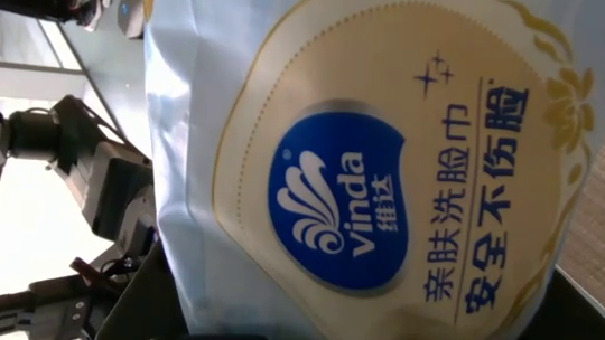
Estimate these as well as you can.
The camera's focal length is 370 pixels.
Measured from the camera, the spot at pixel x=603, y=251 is 22 cm away.
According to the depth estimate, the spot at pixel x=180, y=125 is 7 cm from the camera.
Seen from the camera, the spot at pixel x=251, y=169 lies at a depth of 6 cm.
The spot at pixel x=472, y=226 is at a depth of 6 cm.
